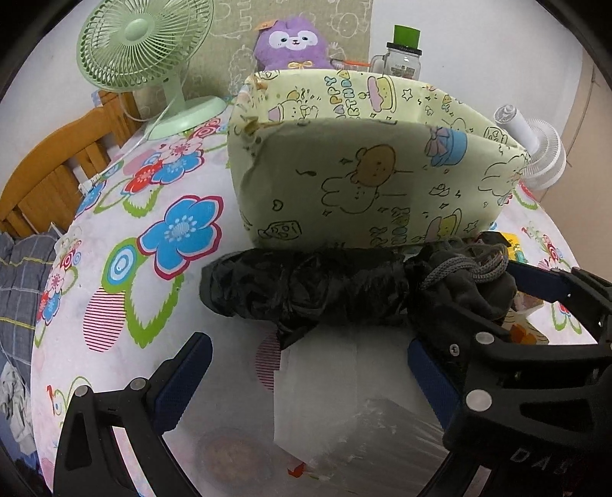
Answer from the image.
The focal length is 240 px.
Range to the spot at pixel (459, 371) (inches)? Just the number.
2.7
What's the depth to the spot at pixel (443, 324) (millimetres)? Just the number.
83
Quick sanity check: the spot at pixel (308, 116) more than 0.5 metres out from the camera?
No
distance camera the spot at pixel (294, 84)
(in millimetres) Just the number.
174
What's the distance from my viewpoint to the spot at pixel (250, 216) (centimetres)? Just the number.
11.5
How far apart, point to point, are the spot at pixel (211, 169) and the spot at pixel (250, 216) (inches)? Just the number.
6.4
